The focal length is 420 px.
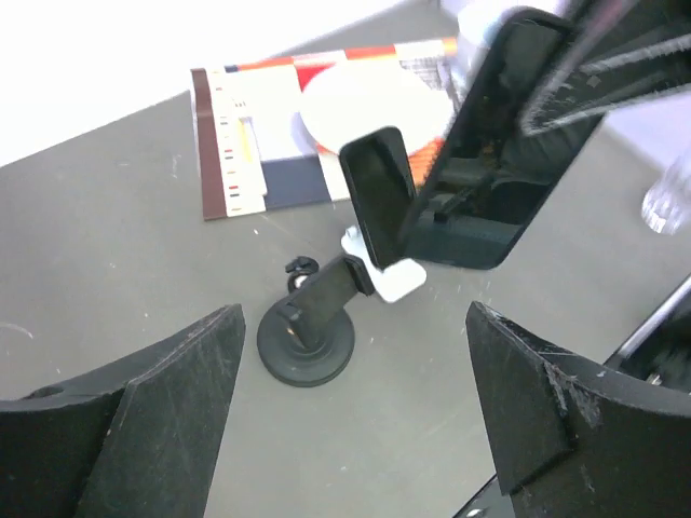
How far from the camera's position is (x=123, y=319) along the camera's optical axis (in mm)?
495

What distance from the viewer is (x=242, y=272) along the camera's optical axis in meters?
0.534

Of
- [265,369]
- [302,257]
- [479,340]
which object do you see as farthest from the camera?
[265,369]

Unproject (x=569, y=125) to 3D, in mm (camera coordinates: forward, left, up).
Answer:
(212, -111, 68)

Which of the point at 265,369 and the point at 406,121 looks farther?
the point at 406,121

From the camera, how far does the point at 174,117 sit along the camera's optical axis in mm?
657

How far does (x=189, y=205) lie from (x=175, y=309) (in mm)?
153

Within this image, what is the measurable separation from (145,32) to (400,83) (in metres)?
0.391

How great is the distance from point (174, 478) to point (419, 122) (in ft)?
2.036

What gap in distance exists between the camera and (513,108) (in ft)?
0.685

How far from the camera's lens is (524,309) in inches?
21.03

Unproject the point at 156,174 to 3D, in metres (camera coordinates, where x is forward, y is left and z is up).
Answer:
(0.601, 0.279, 0.123)

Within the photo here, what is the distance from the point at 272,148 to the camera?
637 mm

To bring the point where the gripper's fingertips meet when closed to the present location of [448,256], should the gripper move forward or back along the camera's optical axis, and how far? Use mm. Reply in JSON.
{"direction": "forward", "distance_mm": 123}

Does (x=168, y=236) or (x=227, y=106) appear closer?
(x=168, y=236)

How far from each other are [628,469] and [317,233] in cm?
52.1

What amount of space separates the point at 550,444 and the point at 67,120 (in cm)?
76.6

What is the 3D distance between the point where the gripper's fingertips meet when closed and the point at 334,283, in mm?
170

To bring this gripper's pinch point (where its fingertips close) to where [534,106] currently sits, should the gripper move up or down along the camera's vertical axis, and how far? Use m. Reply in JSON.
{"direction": "up", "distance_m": 0.093}

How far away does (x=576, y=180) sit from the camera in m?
0.644

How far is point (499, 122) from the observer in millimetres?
214

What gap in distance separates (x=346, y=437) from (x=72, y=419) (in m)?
0.424

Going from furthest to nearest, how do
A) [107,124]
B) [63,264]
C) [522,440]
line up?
[107,124] → [63,264] → [522,440]

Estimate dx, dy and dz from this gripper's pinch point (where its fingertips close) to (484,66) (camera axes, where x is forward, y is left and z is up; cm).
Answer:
(4.7, -6.2, 11.0)

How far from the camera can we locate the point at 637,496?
6.1cm

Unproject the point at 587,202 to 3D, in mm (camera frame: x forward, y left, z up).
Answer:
(625, -354, 86)

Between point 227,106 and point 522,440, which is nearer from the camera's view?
point 522,440
